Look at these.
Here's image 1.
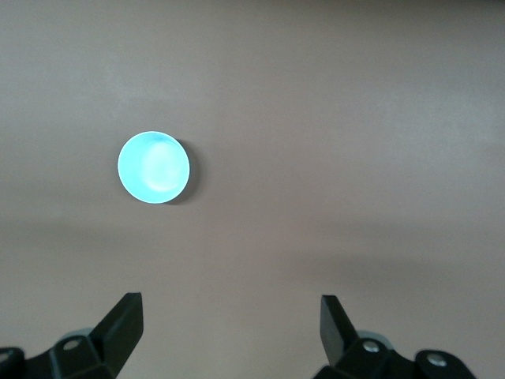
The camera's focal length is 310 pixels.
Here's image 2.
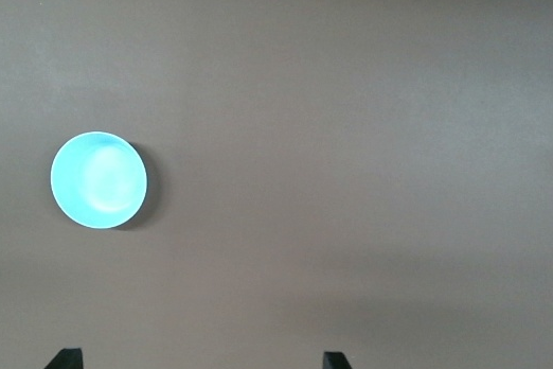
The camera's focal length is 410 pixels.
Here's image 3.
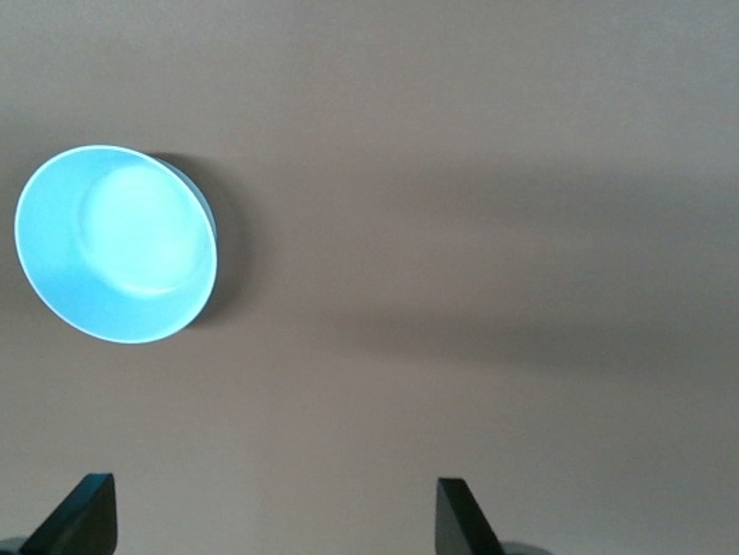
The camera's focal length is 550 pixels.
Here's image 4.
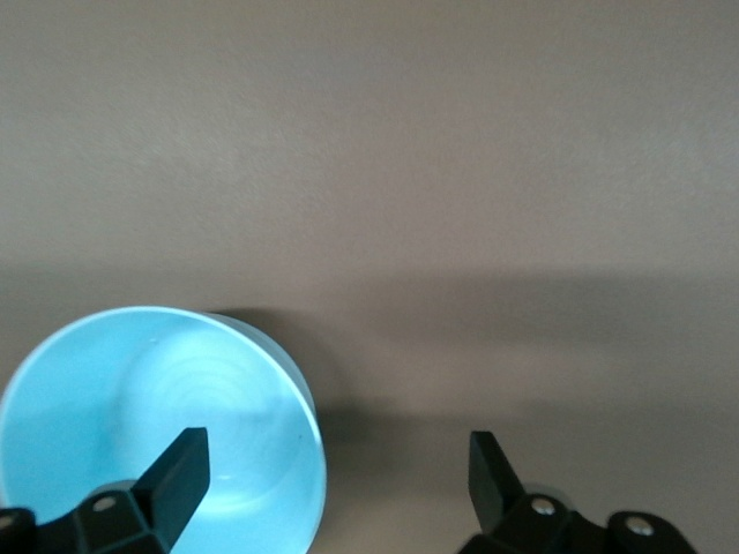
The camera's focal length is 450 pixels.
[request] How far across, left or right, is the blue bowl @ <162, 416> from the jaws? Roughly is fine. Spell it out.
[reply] Left eighty-three millimetres.
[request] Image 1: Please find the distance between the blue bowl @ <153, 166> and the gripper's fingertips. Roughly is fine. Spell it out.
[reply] Four hundred twenty-eight millimetres.
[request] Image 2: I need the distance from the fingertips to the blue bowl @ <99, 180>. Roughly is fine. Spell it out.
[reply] Four hundred twenty-seven millimetres.
